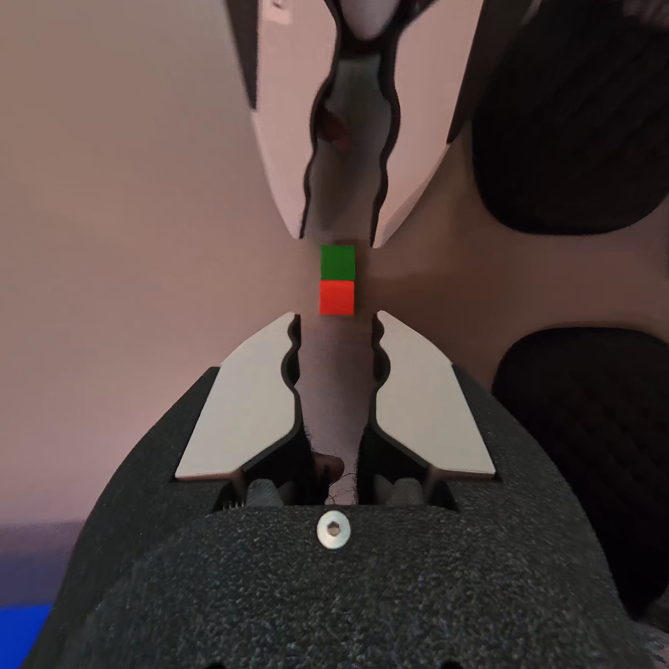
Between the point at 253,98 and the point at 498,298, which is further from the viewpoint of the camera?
the point at 498,298

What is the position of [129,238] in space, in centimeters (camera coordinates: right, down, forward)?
(-12.9, -6.1, 17.7)

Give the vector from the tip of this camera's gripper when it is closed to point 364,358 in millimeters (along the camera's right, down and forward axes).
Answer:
(21, 25, 44)

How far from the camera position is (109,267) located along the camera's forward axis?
0.582 feet

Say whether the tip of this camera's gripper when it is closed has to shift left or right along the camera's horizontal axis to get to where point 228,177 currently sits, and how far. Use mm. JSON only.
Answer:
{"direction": "left", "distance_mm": 67}

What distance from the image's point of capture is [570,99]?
16.4 centimetres

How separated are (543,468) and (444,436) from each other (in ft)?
0.070

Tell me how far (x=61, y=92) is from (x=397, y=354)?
0.829ft

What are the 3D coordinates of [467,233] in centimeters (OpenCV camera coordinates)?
(8.8, -6.7, 18.7)

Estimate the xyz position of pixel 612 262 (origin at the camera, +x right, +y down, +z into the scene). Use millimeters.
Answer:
(189, -49, 192)

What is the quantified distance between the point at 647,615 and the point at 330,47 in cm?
36.3

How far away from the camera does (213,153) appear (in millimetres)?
176

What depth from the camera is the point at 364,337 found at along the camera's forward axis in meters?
0.188

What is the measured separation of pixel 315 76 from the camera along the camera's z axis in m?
0.105

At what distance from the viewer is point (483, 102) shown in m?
0.170

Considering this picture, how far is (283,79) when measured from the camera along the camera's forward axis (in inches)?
4.15

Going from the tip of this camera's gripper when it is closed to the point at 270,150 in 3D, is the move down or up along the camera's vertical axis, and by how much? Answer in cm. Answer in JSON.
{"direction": "up", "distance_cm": 7.0}

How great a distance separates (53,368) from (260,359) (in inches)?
6.89

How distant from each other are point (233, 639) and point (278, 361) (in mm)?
66

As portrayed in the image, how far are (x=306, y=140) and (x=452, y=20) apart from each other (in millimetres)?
62

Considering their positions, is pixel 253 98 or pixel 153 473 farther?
pixel 253 98

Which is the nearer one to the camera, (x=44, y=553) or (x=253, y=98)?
(x=253, y=98)

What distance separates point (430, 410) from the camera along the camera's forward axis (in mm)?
77

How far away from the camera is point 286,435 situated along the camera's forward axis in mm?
71

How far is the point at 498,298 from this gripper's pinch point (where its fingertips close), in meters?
0.122

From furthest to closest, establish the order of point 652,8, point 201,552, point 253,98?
point 652,8, point 253,98, point 201,552

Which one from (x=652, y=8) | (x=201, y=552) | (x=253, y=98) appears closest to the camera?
(x=201, y=552)
